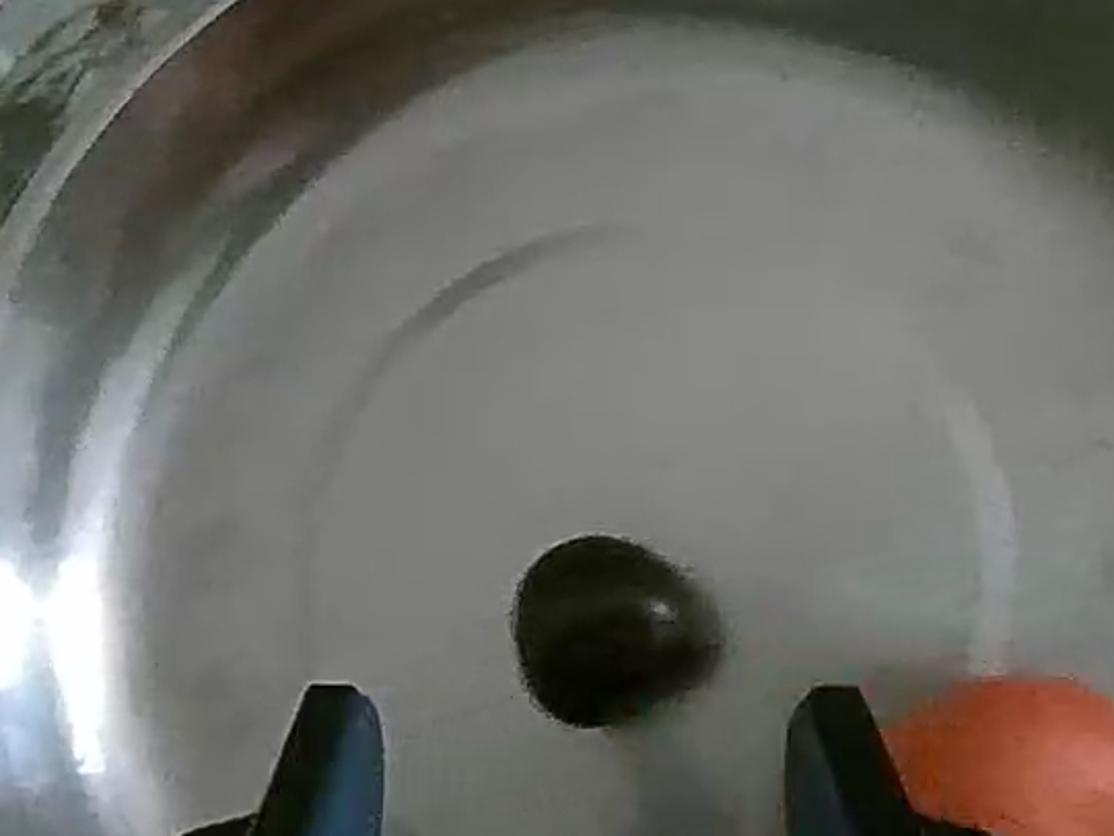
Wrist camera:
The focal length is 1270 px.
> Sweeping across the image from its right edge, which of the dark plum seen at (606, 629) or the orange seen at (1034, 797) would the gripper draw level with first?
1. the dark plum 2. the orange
2
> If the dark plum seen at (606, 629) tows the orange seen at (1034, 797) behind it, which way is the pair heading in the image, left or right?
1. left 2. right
1
